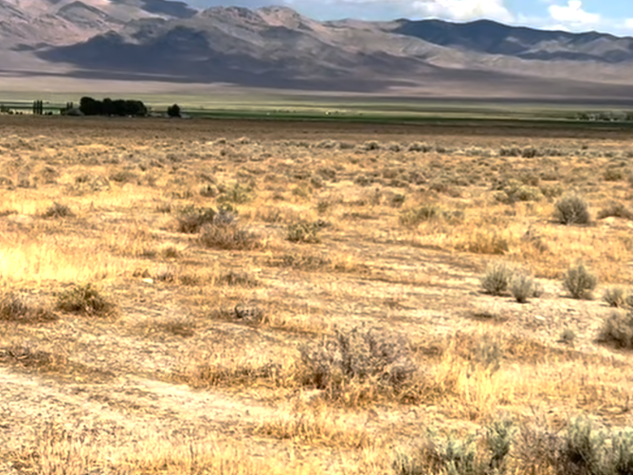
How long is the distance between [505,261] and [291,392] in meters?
11.1

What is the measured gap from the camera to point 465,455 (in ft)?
27.9

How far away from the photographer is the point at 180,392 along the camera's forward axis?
10995 millimetres

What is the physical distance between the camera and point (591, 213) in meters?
31.2

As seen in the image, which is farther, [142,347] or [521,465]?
[142,347]

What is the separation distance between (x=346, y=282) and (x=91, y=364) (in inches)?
279

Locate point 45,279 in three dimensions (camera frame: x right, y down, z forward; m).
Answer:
(-4.00, 0.63, 16.32)

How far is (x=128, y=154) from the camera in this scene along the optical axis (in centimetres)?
5371

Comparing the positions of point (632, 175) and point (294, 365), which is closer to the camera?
point (294, 365)

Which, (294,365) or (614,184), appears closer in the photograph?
(294,365)

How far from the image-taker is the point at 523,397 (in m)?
11.4

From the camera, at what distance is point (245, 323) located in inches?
572

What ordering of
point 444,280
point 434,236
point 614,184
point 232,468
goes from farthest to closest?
point 614,184, point 434,236, point 444,280, point 232,468

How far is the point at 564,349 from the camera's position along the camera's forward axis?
1411 centimetres

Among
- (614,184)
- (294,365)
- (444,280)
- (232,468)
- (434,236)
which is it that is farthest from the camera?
(614,184)

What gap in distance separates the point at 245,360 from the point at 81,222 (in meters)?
13.2

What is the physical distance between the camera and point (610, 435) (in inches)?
341

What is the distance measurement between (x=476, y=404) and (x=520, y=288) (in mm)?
6549

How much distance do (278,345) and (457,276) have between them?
6930mm

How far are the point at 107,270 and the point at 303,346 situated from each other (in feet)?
20.7

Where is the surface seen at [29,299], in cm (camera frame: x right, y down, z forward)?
(-373, 82, 1441)

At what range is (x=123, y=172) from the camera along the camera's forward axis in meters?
40.3

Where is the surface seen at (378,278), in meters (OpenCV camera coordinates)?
(0.99, 0.66, 18.96)
